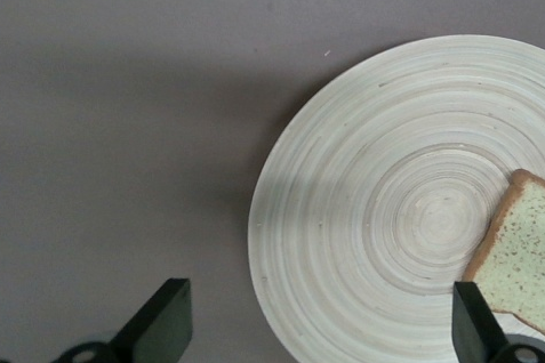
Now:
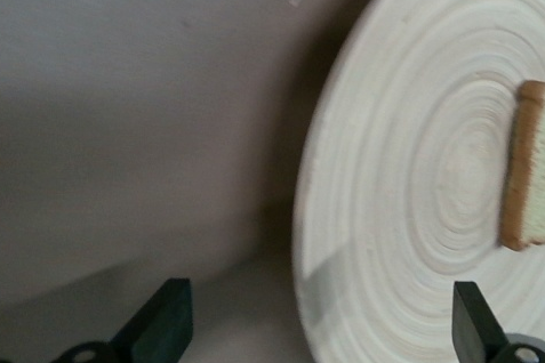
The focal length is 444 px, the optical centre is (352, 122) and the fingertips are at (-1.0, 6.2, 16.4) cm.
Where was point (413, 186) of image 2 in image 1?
[375, 202]
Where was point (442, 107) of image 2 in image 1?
[420, 158]
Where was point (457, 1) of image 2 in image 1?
[442, 85]
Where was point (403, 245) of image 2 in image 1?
[354, 240]
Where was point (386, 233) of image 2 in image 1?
[340, 222]
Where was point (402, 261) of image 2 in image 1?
[350, 250]
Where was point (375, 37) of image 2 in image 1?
[346, 87]
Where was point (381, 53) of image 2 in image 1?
[353, 99]
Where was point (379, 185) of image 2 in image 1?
[342, 187]
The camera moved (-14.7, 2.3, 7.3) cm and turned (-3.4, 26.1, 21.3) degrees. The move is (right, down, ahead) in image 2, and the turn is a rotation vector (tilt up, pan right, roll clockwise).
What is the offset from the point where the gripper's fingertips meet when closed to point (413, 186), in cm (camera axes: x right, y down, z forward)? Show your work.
Same point in image 1: (375, 202)
Lens distortion: small
With the camera's turn undone = (375, 202) rotated by (3.4, -26.1, -21.3) degrees = (194, 204)
Shift in x = 194 - 413 = -219 px
Pixels from centre = 194 - 352 = -158 px
Depth = (focal length * move right - pixels from centre * move ahead) / shift = (444 * (-14.7) - (-158) * 7.3) / (-219) = (-6526.8 - (-1153.4)) / (-219) = -5373.4 / (-219) = 24.5 cm
Right of the camera = (x - centre x) * depth / focal length = (413 - 352) * 24.5 / 444 = 3.4 cm
Down from the camera = (y - centre y) * depth / focal length = (186 - 122) * 24.5 / 444 = 3.5 cm
Offset = (right, down, depth) - fingertips = (3.4, 3.5, 24.5) - (-1.0, 6.2, 16.4) = (4.4, -2.7, 8.1) cm
Is that point where the fingertips would close? no
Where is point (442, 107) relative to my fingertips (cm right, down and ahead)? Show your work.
Same point in image 1: (420, 158)
Lens distortion: small
With the camera's turn undone = (420, 158) rotated by (3.4, -26.1, -21.3) degrees = (222, 143)
Shift in x = 222 - 442 = -220 px
Pixels from centre = 222 - 352 = -130 px
Depth = (focal length * move right - pixels from centre * move ahead) / shift = (444 * (-14.7) - (-130) * 7.3) / (-220) = (-6526.8 - (-949)) / (-220) = -5577.8 / (-220) = 25.4 cm
Right of the camera = (x - centre x) * depth / focal length = (442 - 352) * 25.4 / 444 = 5.1 cm
Down from the camera = (y - centre y) * depth / focal length = (107 - 122) * 25.4 / 444 = -0.9 cm
Offset = (right, down, depth) - fingertips = (5.1, -0.9, 25.4) - (-1.0, 6.2, 16.4) = (6.1, -7.1, 9.0) cm
Is that point where the fingertips would close? no
